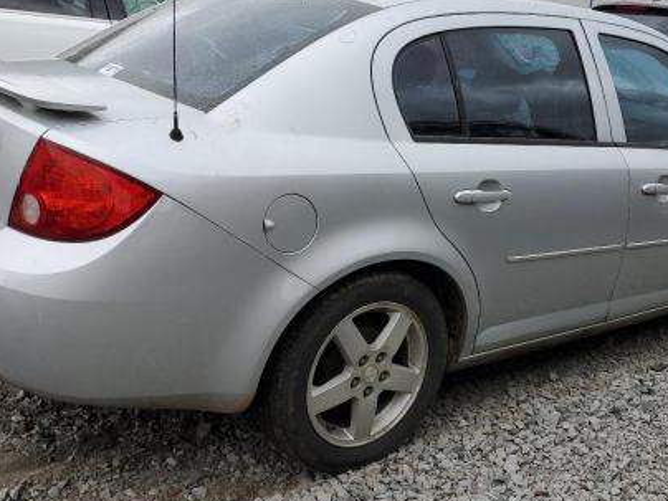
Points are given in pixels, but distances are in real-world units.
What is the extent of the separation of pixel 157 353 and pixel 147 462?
691 millimetres

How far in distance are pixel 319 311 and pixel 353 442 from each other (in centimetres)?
53

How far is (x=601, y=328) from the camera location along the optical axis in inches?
138

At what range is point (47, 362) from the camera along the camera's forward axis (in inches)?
90.6

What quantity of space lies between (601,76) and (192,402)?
2017 mm

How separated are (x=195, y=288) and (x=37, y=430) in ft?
3.56

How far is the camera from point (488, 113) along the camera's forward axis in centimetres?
297

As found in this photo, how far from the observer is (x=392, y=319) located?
2.75 m

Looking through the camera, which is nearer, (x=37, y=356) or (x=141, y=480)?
(x=37, y=356)

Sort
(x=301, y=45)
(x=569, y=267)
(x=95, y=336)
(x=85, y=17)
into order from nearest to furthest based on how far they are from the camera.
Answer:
(x=95, y=336), (x=301, y=45), (x=569, y=267), (x=85, y=17)

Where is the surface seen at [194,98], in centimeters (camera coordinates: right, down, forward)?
(-42, -46, 262)

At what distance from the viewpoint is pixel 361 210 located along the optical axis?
2.56m

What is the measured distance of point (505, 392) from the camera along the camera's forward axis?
350 centimetres

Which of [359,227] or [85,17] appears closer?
[359,227]

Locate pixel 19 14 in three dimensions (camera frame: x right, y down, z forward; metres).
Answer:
(-1.72, -1.30, 4.83)

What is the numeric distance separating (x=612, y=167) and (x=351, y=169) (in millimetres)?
1242

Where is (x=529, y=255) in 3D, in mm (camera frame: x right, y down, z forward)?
(699, 18, 3034)

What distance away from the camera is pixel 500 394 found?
3486 mm

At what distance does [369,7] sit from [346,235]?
2.80 feet

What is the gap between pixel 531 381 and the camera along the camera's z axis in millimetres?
3621

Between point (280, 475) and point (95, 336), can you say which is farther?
point (280, 475)

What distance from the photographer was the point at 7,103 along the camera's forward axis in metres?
2.58

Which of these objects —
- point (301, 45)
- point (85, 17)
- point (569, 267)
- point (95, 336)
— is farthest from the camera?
point (85, 17)
